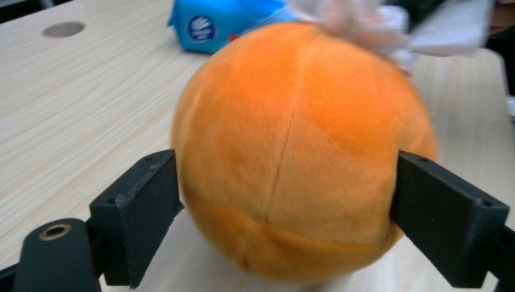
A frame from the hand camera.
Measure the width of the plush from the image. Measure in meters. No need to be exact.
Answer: approx. 0.08 meters
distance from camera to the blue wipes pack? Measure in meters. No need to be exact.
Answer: approx. 0.28 meters
